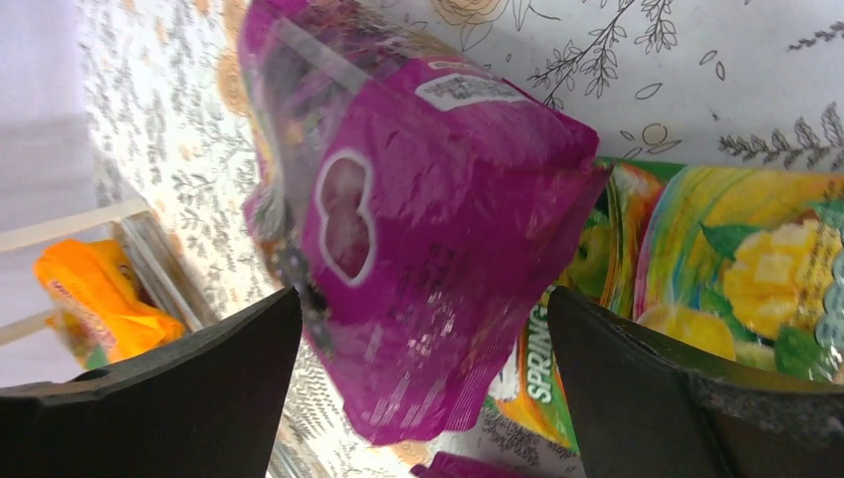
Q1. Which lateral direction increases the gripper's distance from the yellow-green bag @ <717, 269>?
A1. left

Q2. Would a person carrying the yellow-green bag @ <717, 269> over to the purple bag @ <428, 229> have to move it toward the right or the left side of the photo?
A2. left

